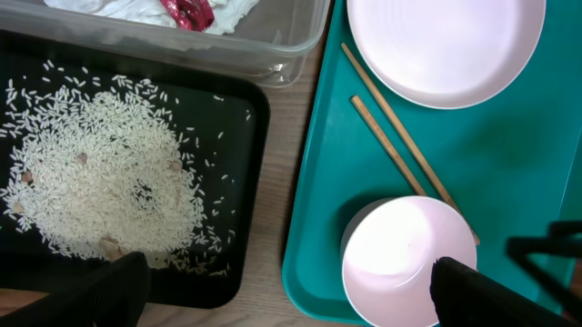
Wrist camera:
Prompt: In the gripper's own frame, what is the left/right and up/down move toward the black tray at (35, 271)? Answer in millimetres. A rough figure will do.
Response: Left by 218 mm, down by 119 mm

Prompt: How far must you still advance to be level with the black tray? Answer in millimetres. A rough figure will do.
Response: 112 mm

